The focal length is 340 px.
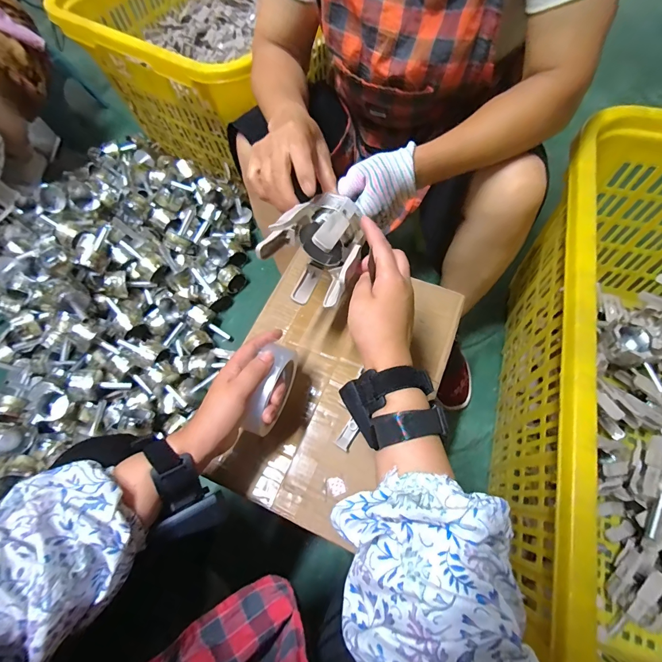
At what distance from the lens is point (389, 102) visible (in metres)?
0.496

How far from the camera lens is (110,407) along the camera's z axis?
734 mm

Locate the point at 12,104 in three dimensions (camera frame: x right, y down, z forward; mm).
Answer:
(-769, -548, 833)

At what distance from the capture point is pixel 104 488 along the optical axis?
28.4 centimetres

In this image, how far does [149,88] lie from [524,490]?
1.123 m

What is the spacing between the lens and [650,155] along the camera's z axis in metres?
0.561

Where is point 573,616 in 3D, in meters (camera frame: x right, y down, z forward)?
(0.204, 0.240, 0.289)

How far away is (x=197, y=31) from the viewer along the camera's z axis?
962 mm

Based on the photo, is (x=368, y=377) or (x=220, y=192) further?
(x=220, y=192)

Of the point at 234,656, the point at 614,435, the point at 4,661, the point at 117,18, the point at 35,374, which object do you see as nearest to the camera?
the point at 4,661

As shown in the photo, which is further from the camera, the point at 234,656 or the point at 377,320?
the point at 234,656

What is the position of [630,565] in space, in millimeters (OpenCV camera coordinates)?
(490, 383, 564)

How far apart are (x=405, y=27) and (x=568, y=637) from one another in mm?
651

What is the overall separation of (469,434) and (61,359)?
2.971 feet

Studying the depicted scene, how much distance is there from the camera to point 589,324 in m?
0.388

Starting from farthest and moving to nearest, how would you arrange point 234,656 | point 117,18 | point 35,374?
point 117,18 → point 35,374 → point 234,656

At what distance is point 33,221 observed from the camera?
89.0 cm

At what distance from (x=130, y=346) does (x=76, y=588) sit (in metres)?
0.545

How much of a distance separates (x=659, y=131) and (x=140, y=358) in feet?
3.252

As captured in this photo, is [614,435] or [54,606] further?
[614,435]

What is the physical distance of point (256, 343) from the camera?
15.45 inches

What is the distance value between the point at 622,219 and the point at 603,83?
0.922 metres

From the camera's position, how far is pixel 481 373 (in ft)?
2.550
